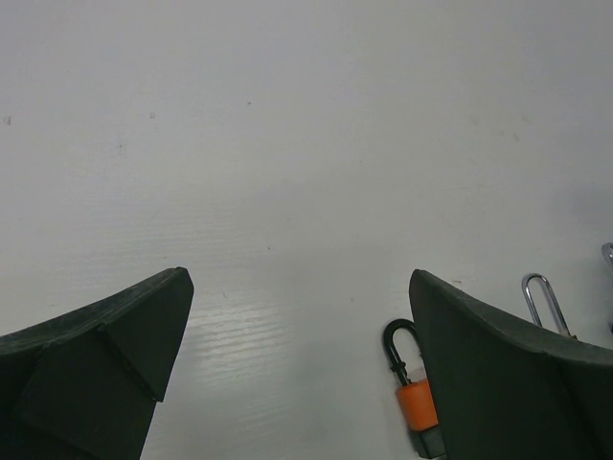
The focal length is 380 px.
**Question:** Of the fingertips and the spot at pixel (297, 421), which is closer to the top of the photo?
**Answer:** the fingertips

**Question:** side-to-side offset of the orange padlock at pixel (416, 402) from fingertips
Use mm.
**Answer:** right: 72

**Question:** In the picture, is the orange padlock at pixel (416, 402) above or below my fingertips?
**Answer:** below

